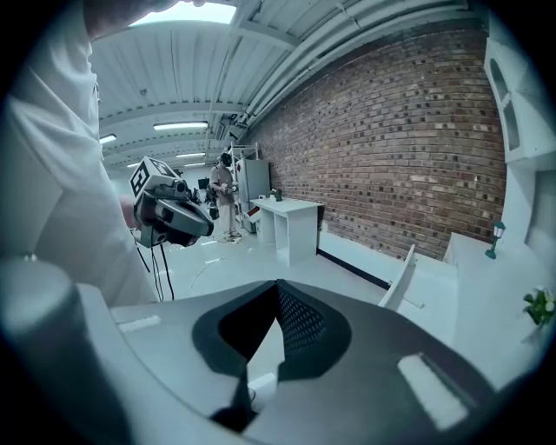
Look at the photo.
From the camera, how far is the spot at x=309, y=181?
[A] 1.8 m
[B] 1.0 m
[A]
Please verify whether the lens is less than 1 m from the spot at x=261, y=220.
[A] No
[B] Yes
[A]
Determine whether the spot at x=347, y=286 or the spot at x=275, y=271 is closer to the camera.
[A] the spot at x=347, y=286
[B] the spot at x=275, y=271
[A]
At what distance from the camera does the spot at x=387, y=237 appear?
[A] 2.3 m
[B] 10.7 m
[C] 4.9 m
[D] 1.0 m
[D]
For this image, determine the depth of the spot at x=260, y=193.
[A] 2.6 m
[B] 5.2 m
[A]
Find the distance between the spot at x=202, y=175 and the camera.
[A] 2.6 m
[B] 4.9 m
[B]
